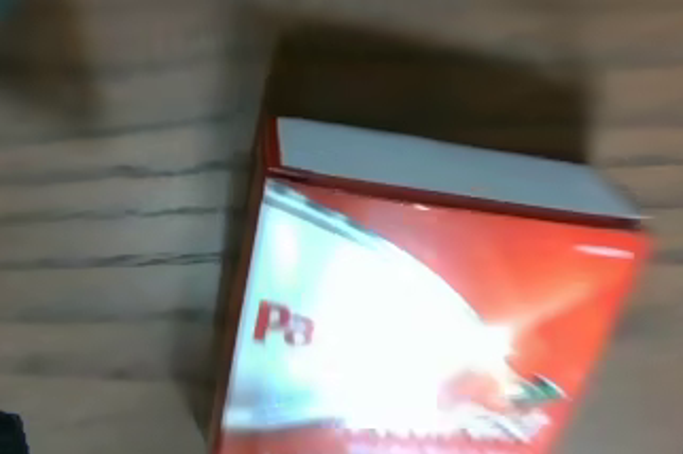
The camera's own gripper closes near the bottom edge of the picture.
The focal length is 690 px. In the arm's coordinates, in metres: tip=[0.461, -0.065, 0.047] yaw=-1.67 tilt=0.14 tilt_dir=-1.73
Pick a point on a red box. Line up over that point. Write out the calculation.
Red box: at (410, 351)
Where the gripper would land: (312, 316)
Gap right in the image ≈ 0.018 m
Gap up in the image ≈ -0.009 m
Image right, in the arm's axes = (cos(yaw), sin(yaw)) = (cos(-1.67), sin(-1.67)) = (-0.099, -0.995)
Image up, in the arm's axes = (-sin(yaw), cos(yaw)) = (0.995, -0.099)
Move = gap right * image right + gap up * image up = 0.018 * (-0.099, -0.995) + (-0.009) * (0.995, -0.099) = (-0.011, -0.017) m
Target = tip + move = (0.461, -0.065) + (-0.011, -0.017) = (0.450, -0.082) m
Length of the move = sqrt((-0.011)^2 + (-0.017)^2) = 0.02025 m
Lined up before moving (within 0.02 m)? 0.02025 >= 0.02, so no
